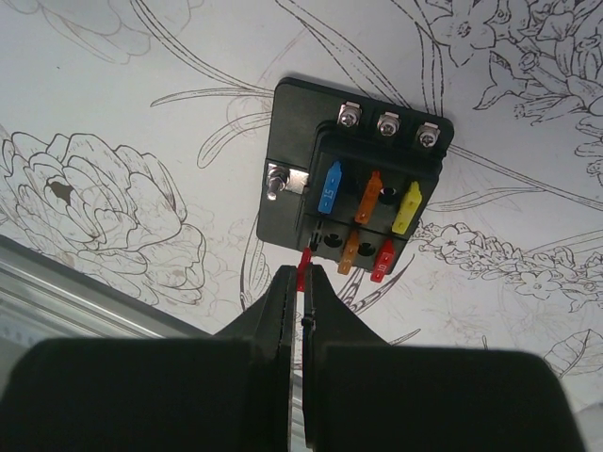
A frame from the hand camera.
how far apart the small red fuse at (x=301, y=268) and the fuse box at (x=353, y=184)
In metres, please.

I get 0.038 meters.

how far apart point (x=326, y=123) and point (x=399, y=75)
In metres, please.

I get 0.032 meters.

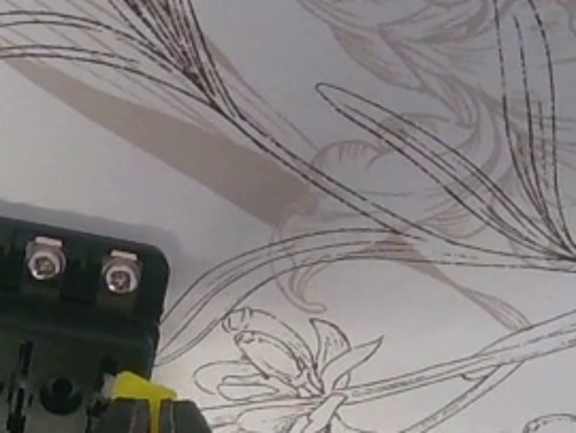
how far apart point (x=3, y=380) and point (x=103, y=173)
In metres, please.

I get 0.046 meters.

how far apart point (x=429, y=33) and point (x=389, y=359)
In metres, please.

I get 0.069 meters.

